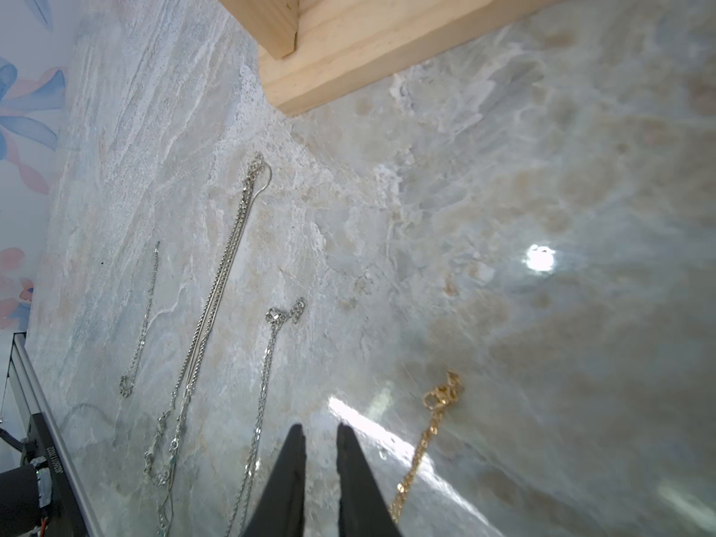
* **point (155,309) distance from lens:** 22.4cm
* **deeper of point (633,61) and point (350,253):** Point (350,253)
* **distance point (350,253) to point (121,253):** 25.3cm
